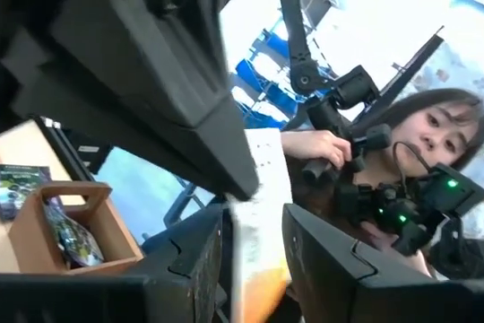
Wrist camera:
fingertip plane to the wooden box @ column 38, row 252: 3.6 inches
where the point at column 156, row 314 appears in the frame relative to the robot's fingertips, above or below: below
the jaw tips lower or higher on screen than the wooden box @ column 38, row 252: higher
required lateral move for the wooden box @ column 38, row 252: left
